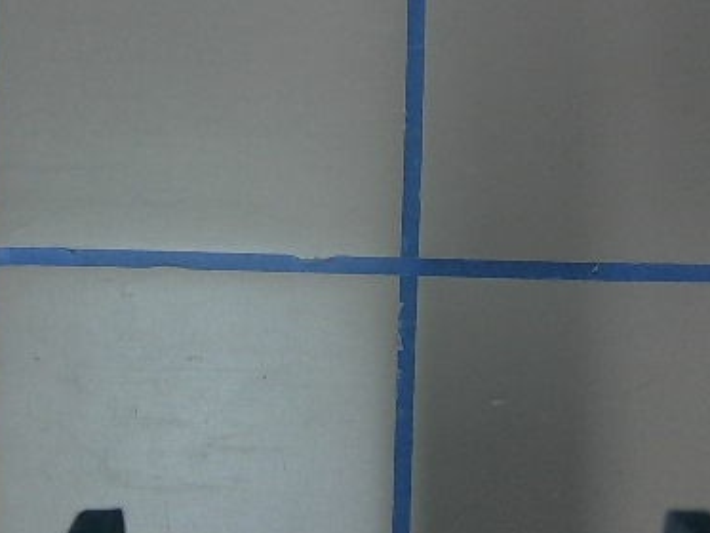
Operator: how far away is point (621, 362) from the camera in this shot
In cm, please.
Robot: 50.0 centimetres.
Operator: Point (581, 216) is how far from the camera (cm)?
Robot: 48.9 centimetres.
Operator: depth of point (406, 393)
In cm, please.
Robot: 50.4 centimetres.
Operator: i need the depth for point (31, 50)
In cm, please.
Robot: 48.0 centimetres.
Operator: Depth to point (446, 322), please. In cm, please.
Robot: 49.8 centimetres.
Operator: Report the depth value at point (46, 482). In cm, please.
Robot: 51.5 centimetres.
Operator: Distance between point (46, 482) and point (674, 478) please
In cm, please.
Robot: 35.4 centimetres.
